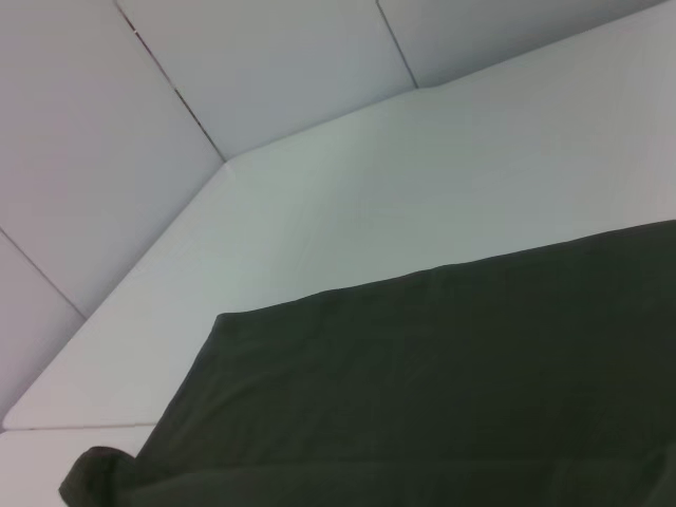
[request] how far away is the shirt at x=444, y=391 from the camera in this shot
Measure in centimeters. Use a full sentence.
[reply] The camera sees the shirt at x=444, y=391 at a depth of 42 centimeters.
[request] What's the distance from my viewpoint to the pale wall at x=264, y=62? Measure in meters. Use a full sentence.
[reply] Relative to the camera, the pale wall at x=264, y=62 sits at a depth of 0.94 meters.
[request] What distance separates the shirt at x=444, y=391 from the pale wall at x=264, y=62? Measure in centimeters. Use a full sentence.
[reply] The segment joining the shirt at x=444, y=391 and the pale wall at x=264, y=62 has a length of 67 centimeters.
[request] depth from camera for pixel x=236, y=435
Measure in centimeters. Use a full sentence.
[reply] Relative to the camera, pixel x=236, y=435 sits at a depth of 50 centimeters.
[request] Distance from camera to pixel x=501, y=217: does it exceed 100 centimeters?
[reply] no
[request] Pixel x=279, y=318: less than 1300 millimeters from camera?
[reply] yes
